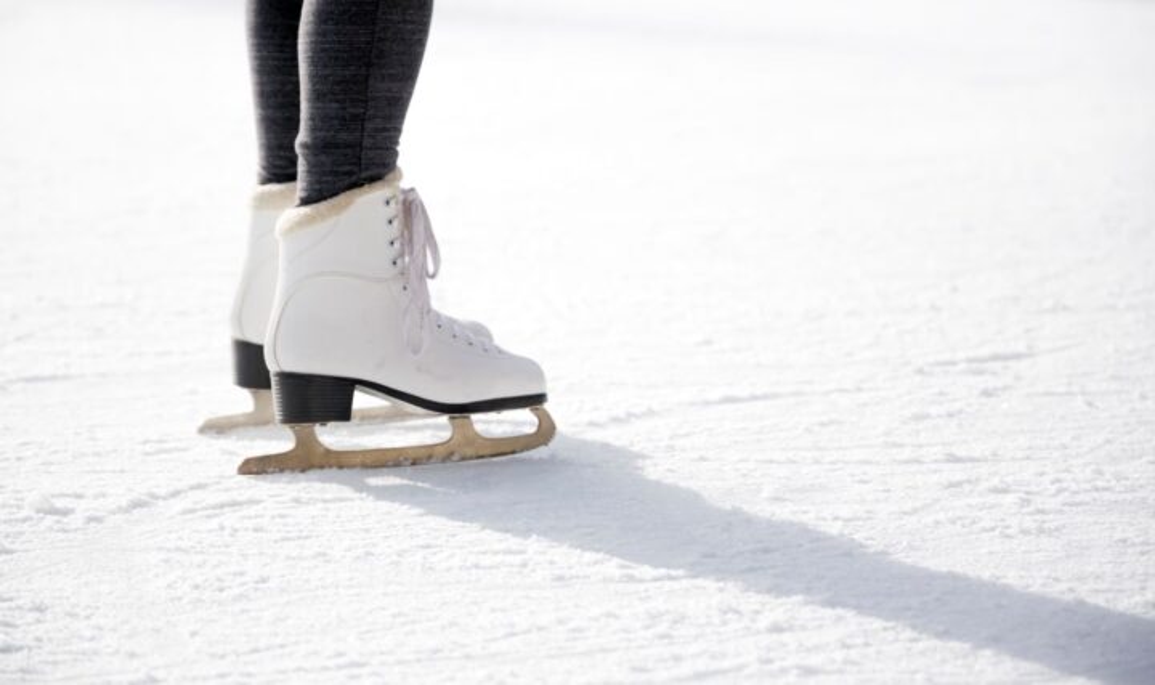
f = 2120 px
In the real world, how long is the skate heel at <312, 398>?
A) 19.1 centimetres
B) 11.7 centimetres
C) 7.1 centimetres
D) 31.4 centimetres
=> C
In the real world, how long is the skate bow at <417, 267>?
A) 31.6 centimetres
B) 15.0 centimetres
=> B
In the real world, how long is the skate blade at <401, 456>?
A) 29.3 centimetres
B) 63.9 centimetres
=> A
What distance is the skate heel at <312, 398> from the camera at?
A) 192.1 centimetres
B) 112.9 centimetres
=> A
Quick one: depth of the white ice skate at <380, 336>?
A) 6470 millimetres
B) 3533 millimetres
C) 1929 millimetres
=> C
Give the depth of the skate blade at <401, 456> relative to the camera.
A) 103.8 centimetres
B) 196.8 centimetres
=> B
